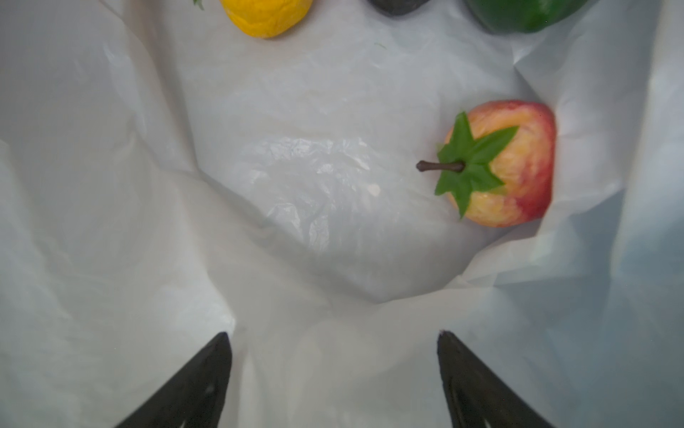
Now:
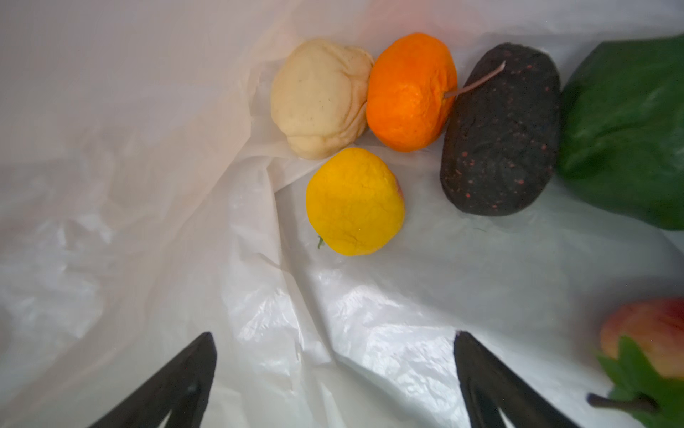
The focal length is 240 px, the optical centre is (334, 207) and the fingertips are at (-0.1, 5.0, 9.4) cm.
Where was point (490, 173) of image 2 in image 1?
out of view
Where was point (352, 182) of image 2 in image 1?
out of view
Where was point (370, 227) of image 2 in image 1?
out of view
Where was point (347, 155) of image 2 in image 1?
out of view
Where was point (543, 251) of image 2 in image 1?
[427, 75]
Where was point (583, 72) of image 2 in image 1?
out of view
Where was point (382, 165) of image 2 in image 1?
out of view
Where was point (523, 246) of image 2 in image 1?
[413, 68]
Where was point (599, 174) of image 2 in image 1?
out of view
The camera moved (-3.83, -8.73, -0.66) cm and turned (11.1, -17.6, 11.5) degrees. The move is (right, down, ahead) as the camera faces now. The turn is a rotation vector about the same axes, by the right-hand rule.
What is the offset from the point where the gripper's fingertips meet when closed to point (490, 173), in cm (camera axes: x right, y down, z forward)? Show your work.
Match in image 1: out of view, so can't triangulate
Depth by eye ≈ 11.5 cm
Right of the camera = (x - centre x) × depth / focal length = (490 - 334) × 11.5 / 240 = 7.5 cm
Down from the camera = (y - centre y) × depth / focal length = (173 - 207) × 11.5 / 240 = -1.6 cm
From the fingertips = (right, down, depth) - fingertips = (7.5, -1.6, 11.5) - (-0.1, 5.0, 9.4) = (7.6, -6.6, 2.1) cm
Between the fingers? no
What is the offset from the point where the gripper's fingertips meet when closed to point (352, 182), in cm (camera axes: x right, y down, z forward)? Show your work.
Match in image 1: out of view, so can't triangulate
Depth by eye ≈ 13.8 cm
Right of the camera = (x - centre x) × depth / focal length = (352 - 334) × 13.8 / 240 = 1.0 cm
Down from the camera = (y - centre y) × depth / focal length = (182 - 207) × 13.8 / 240 = -1.4 cm
From the fingertips = (right, down, depth) - fingertips = (1.0, -1.4, 13.8) - (-0.1, 5.0, 9.4) = (1.1, -6.4, 4.4) cm
Between the fingers? no
